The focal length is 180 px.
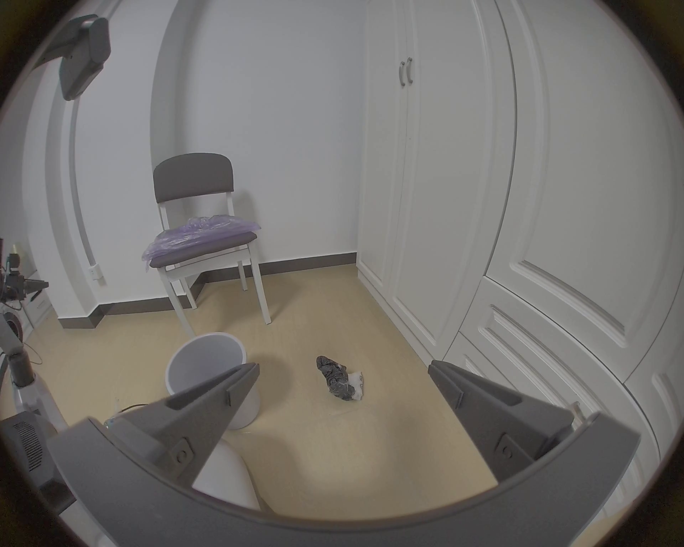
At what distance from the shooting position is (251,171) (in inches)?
36.51

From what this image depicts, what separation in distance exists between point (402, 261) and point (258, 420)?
2.498 feet

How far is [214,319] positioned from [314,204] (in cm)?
89.9

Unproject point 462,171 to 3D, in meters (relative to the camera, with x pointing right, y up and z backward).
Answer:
(0.311, 0.263, -0.382)

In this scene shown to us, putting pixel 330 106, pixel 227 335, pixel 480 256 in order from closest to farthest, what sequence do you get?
pixel 480 256 < pixel 227 335 < pixel 330 106

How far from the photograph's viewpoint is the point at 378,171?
770mm

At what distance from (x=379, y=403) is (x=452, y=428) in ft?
0.845

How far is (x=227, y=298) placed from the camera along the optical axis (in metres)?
0.985

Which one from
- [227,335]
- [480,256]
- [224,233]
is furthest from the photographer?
[224,233]

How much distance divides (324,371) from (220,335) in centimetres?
31.9

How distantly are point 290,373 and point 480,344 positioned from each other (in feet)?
2.046

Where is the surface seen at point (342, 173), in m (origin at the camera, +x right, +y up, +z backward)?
(0.008, 0.649, -1.106)

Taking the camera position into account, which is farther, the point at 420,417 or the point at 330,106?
the point at 330,106

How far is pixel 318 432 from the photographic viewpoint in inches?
17.15

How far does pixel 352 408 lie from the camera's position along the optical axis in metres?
0.511

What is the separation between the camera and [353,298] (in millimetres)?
1050

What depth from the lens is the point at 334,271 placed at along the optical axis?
4.385 ft

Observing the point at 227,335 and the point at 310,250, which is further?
the point at 310,250

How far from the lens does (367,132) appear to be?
78.2cm

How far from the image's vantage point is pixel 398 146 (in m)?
0.596

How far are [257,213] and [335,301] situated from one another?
28.50 inches

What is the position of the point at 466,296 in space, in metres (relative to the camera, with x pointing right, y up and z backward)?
(0.339, -0.060, -0.441)

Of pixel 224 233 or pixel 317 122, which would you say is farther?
pixel 317 122
